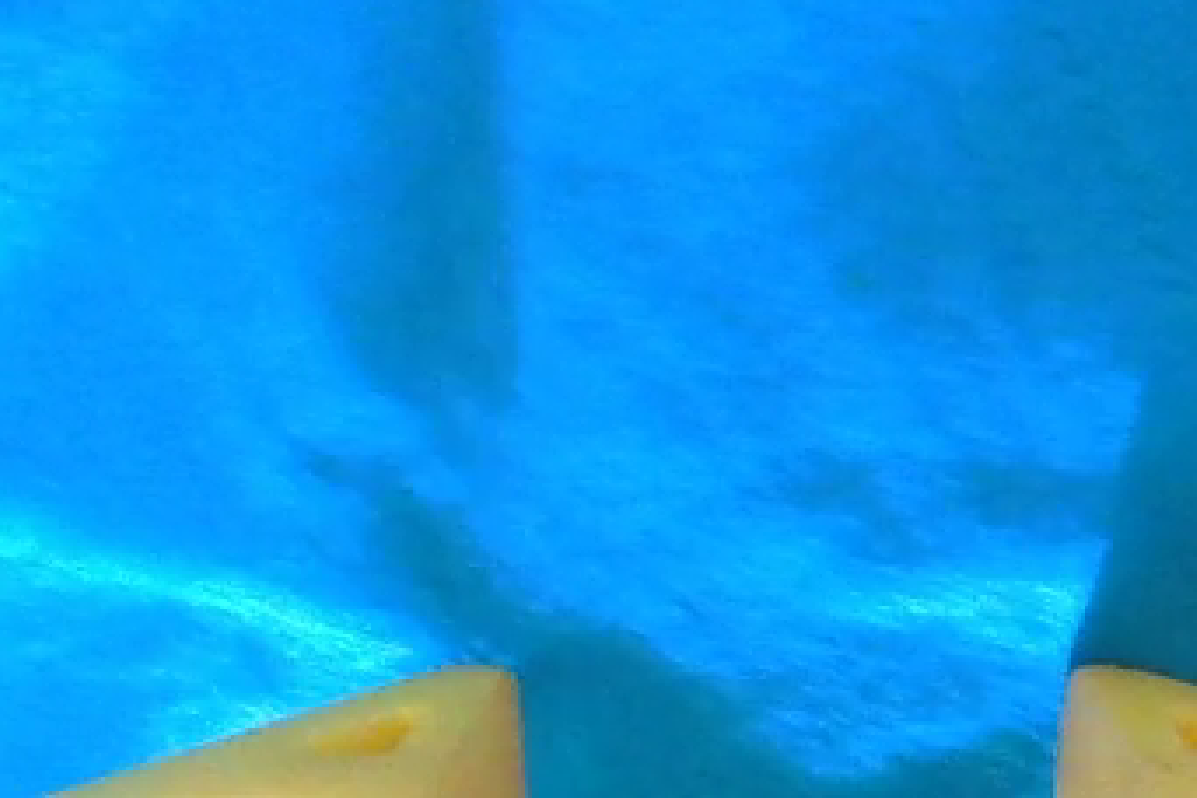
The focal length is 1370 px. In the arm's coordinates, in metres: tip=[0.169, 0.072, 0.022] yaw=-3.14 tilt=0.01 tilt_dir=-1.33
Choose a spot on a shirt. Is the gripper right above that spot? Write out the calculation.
Shirt: at (533, 92)
Where the gripper would land: (796, 667)
Gap right in the image ≈ -0.017 m
Gap up in the image ≈ 0.043 m
Image right, in the arm's axes = (cos(yaw), sin(yaw)) = (cos(-3.14), sin(-3.14)) = (-1.000, -0.002)
Image up, in the arm's axes = (-sin(yaw), cos(yaw)) = (0.002, -1.000)
Move = gap right * image right + gap up * image up = -0.017 * (-1.000, -0.002) + 0.043 * (0.002, -1.000) = (0.017, -0.043) m
Goal = tip + move = (0.169, 0.072) + (0.017, -0.043) = (0.186, 0.029) m
Length of the move = sqrt(0.017^2 + (-0.043)^2) = 0.046 m
Lined up (within 0.02 m)? 0.046 >= 0.02, so no
